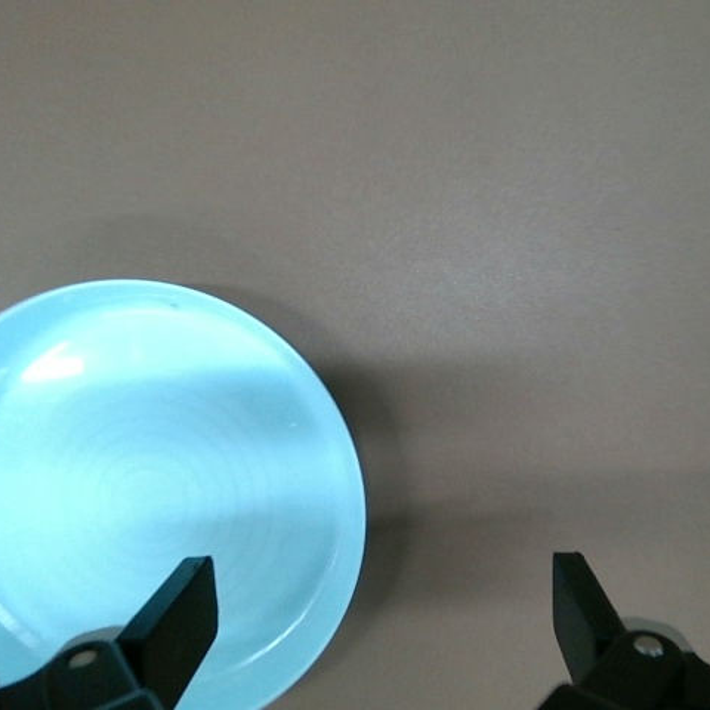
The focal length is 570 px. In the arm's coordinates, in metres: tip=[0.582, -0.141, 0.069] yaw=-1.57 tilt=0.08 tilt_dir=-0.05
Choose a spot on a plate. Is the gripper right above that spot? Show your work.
Plate: pixel (138, 428)
Where the gripper would land: (394, 491)
Offset right in the image ≈ -0.108 m
Offset up in the image ≈ 0.028 m
Image right, in the arm's axes = (cos(yaw), sin(yaw)) = (cos(-1.57), sin(-1.57)) = (0.001, -1.000)
Image up, in the arm's axes = (-sin(yaw), cos(yaw)) = (1.000, 0.001)
Move = offset right × image right + offset up × image up = -0.108 × (0.001, -1.000) + 0.028 × (1.000, 0.001) = (0.028, 0.108) m
Target = tip + move = (0.582, -0.141) + (0.028, 0.108) = (0.610, -0.033) m
Distance to move = √(0.028² + 0.108²) = 0.112 m
Lined up (within 0.02 m)? 0.112 ≥ 0.02, so no
